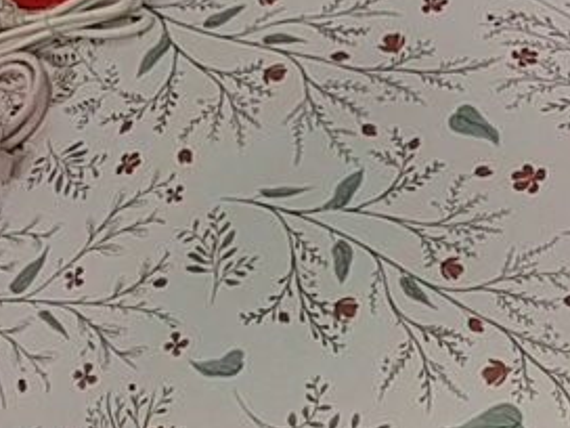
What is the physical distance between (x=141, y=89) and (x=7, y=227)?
12.7 centimetres

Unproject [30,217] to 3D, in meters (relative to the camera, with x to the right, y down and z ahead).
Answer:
(-0.161, 0.004, 0.436)

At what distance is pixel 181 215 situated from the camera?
1.303 feet

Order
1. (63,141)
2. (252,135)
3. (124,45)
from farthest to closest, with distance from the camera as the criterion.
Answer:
(124,45), (63,141), (252,135)

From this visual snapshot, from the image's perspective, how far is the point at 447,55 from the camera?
0.395m

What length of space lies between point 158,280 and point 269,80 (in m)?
0.139

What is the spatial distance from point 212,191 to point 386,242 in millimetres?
106

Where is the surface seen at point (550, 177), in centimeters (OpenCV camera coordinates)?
(13.0, -1.6, 33.4)

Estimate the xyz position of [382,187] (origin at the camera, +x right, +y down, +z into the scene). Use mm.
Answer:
(50, -13, 363)

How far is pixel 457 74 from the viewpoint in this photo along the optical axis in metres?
0.385

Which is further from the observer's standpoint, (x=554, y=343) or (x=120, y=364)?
(x=120, y=364)

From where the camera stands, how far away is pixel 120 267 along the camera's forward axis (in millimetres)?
391

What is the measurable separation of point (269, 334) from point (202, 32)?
22.9cm

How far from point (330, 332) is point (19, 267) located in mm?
201

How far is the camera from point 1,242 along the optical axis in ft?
1.417

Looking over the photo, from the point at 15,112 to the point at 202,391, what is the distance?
27.2cm

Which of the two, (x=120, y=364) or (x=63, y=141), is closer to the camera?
(x=120, y=364)

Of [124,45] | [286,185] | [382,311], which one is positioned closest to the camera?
[382,311]

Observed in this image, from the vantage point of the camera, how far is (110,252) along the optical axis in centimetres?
39.9

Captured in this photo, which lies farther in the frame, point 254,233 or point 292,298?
point 254,233

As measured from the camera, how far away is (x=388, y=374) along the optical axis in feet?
1.023

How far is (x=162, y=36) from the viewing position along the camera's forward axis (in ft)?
1.594

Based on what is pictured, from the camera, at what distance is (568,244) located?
31.4 centimetres
